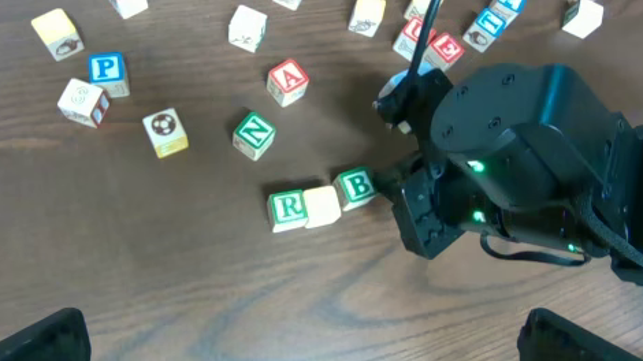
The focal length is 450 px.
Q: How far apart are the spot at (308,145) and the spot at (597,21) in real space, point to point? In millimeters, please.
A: 389 mm
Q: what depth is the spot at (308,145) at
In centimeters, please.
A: 44.9 cm
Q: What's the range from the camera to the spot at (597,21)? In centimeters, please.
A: 54.4 cm
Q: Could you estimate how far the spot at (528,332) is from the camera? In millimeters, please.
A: 92 mm
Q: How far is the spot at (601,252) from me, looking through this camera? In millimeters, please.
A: 252 mm
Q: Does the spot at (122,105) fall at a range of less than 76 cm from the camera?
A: yes
